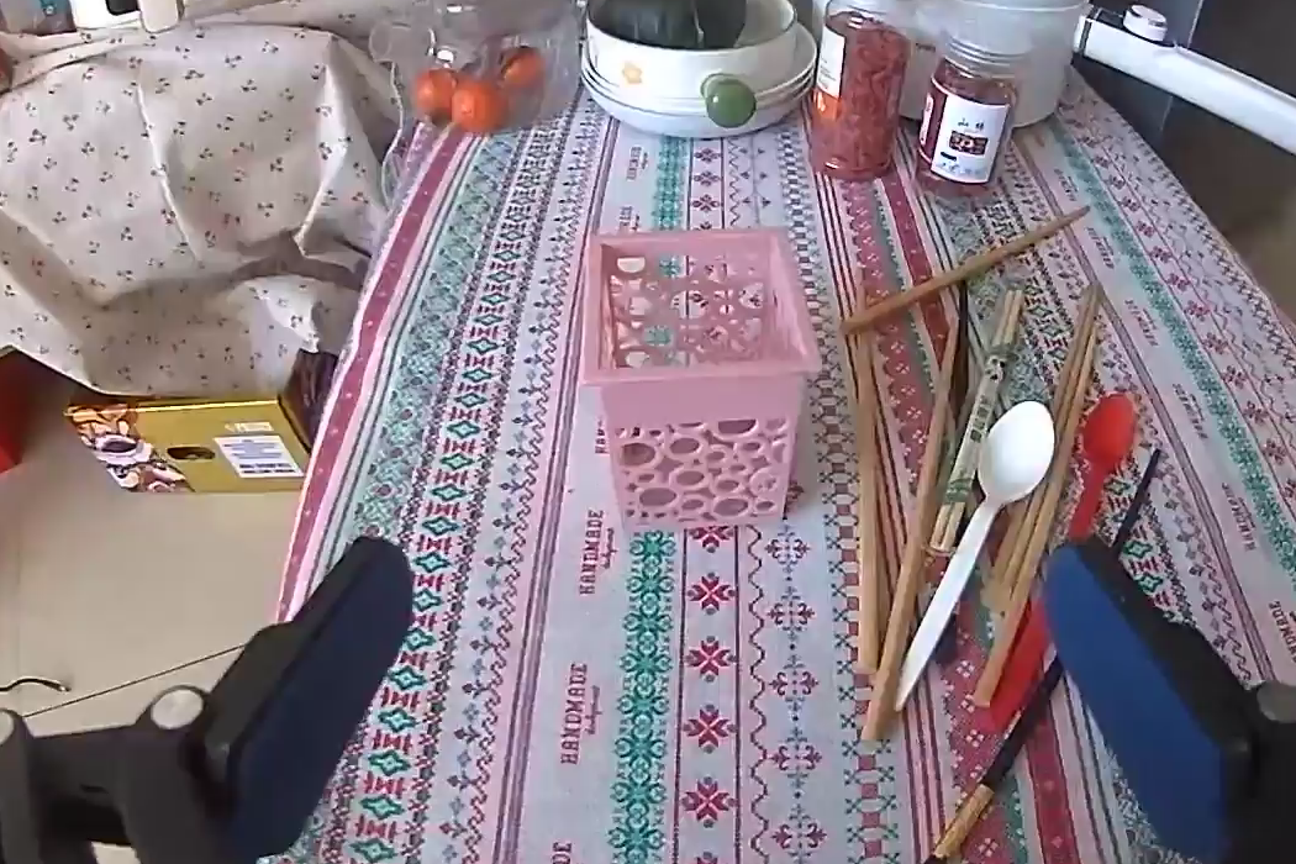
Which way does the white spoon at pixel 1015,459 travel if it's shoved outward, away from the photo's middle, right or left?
right
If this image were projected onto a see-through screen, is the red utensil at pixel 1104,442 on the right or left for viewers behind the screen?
left
